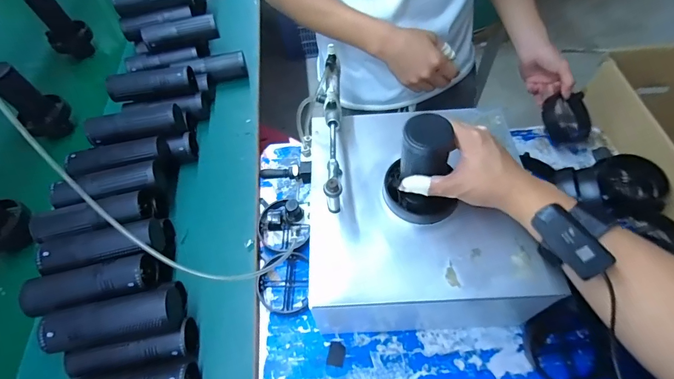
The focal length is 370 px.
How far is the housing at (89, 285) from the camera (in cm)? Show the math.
Edges: (19, 301), (159, 268)
Actual span ≈ 20.3 cm
Apparent span = √((159 - 19)² + (301 - 268)²) = 144 px
Distance from the camera = focal length · actual span / apparent span = 370 · 20.3 / 144 = 52.2 cm
